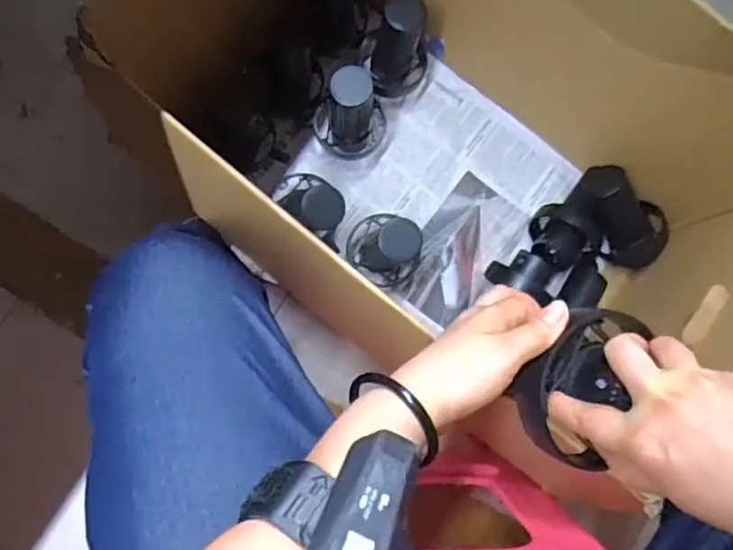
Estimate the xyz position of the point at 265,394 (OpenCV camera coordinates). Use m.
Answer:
(-0.058, 0.069, 0.368)

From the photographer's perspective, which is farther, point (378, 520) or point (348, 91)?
point (348, 91)

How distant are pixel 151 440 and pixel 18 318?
632 mm

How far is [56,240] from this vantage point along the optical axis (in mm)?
871

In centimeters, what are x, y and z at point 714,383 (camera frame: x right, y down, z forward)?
(17.5, 5.5, 32.4)

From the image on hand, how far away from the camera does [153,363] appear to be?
0.356 metres

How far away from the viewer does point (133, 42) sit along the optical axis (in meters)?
0.692

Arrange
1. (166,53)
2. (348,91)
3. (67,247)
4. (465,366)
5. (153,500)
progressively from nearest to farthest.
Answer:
(153,500)
(465,366)
(166,53)
(348,91)
(67,247)

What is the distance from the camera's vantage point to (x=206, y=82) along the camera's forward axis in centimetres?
75.9

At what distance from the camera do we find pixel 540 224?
91.2cm

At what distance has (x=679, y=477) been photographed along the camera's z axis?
312mm

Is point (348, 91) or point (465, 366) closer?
point (465, 366)

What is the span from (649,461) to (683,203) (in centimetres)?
65.8

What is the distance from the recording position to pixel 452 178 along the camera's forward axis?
955 mm

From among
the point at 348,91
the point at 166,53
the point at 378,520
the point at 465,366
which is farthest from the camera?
the point at 348,91

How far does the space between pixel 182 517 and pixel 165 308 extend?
116 millimetres

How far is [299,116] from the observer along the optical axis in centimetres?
90.5

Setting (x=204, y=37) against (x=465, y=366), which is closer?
(x=465, y=366)

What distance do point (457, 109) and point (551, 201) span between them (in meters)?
0.197

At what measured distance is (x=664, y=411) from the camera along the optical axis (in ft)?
1.057

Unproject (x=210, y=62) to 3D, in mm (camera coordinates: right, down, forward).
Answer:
(-183, -249, 749)

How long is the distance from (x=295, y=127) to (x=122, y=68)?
0.288m

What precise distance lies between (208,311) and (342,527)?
6.68 inches
